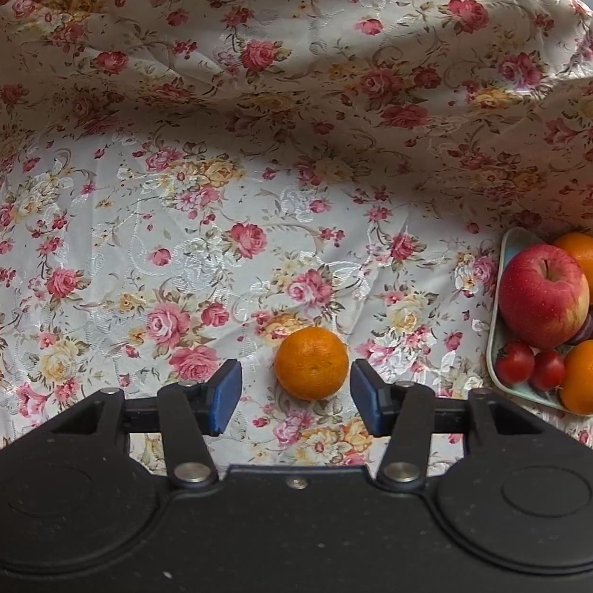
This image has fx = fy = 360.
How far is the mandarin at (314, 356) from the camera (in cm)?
20.4
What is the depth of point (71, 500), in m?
0.044
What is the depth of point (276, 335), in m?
0.225
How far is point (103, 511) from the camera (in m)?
0.044
